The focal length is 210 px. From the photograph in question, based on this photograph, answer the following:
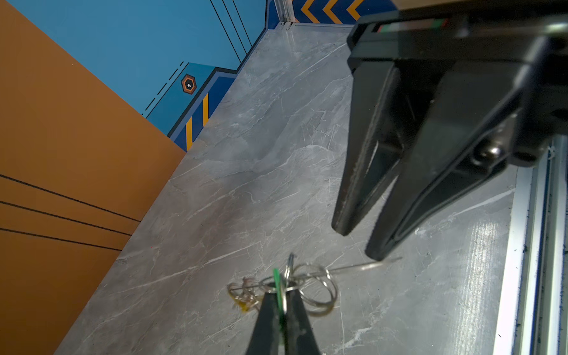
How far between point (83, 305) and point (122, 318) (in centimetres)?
12.1

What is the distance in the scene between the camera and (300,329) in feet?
0.223

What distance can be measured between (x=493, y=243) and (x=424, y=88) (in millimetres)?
392

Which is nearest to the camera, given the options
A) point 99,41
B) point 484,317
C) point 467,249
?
point 484,317

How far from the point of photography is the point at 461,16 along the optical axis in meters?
0.081

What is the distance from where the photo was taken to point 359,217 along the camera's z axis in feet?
0.384

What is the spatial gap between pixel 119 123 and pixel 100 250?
273mm

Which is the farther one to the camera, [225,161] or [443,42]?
[225,161]

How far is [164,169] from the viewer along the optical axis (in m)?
0.565

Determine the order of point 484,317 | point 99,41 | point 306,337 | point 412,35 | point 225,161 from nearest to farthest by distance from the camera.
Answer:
point 306,337, point 412,35, point 484,317, point 99,41, point 225,161

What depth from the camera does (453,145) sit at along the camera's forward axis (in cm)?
7.6

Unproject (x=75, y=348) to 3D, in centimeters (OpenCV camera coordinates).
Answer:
(-44.2, 33.9, 45.7)

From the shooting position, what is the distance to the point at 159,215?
540 mm

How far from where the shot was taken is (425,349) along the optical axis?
12.51 inches

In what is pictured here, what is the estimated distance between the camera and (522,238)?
0.345 meters

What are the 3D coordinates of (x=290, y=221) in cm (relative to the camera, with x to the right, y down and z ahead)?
(1.3, 8.5, 44.6)

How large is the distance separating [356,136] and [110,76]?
1.661 feet

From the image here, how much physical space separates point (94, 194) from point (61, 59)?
0.782 ft

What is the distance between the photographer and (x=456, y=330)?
0.318 m

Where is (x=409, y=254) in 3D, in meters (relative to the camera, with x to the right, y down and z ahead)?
(0.213, 0.124, 0.369)

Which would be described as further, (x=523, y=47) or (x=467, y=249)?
(x=467, y=249)

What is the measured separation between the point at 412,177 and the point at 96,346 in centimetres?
65.8
